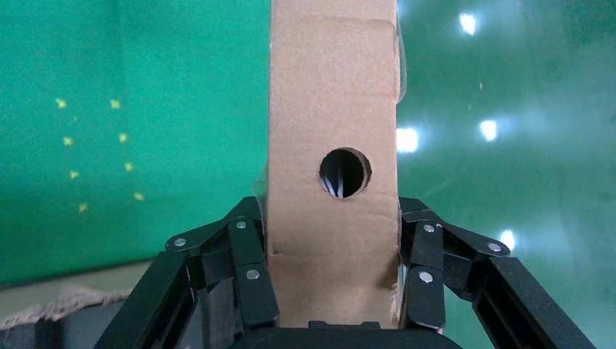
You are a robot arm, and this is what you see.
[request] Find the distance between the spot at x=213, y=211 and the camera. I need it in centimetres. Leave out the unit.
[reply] 54.5
